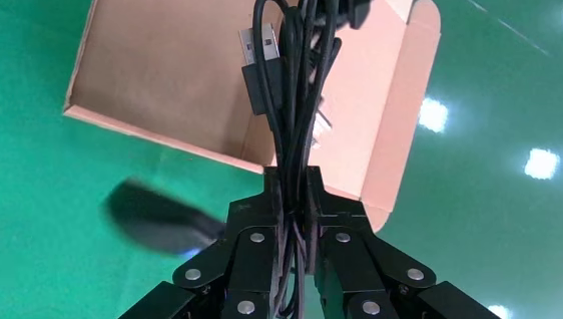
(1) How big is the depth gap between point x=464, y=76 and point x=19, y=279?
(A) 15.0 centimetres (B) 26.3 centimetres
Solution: B
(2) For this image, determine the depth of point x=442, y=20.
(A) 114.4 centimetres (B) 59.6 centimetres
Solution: B
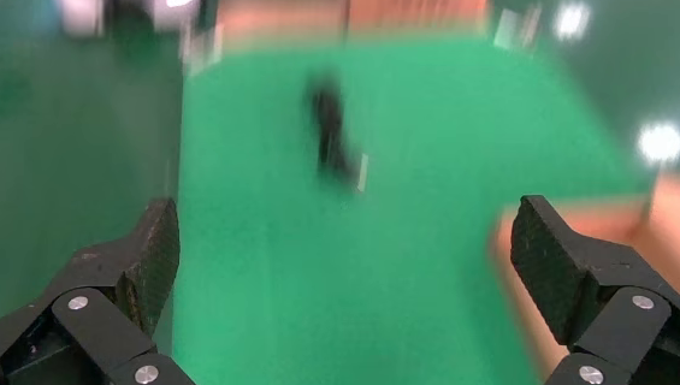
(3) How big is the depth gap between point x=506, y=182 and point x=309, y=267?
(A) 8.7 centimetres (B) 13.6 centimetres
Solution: A
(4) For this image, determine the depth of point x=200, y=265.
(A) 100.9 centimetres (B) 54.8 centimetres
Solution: B
